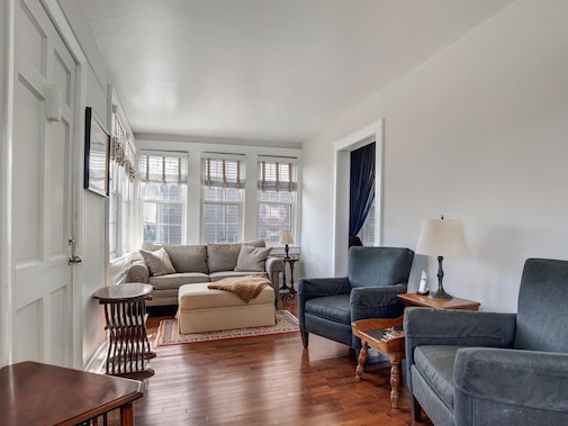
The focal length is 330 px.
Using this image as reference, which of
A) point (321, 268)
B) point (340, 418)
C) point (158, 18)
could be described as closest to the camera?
point (340, 418)

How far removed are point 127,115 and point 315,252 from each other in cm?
341

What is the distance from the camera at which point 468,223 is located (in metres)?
2.52

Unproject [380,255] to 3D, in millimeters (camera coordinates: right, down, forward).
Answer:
(956, 422, 3204)

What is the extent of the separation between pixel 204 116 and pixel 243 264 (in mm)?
2291

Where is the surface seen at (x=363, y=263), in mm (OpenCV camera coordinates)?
(818, 517, 3325)

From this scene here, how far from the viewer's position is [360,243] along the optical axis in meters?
5.01

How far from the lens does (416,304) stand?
2.49 meters

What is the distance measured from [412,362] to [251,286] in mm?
2208

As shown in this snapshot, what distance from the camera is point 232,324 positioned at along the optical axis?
3717 mm

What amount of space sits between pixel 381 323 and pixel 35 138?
2.49m

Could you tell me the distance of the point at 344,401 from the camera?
216 cm

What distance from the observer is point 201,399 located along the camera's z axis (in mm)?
2236

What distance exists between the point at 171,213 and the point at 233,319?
2.86 metres

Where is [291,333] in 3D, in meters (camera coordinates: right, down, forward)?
(0.09, 1.31, 3.59)

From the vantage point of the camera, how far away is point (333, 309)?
9.35ft

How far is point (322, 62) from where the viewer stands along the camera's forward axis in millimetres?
3053

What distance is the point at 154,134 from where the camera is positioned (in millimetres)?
5845

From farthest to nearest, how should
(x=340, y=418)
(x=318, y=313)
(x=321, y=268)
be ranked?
(x=321, y=268)
(x=318, y=313)
(x=340, y=418)

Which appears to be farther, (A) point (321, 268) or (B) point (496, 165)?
(A) point (321, 268)

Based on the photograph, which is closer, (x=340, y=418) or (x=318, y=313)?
(x=340, y=418)

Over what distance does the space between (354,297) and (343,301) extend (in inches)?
15.5

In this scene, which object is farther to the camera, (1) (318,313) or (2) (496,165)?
(1) (318,313)
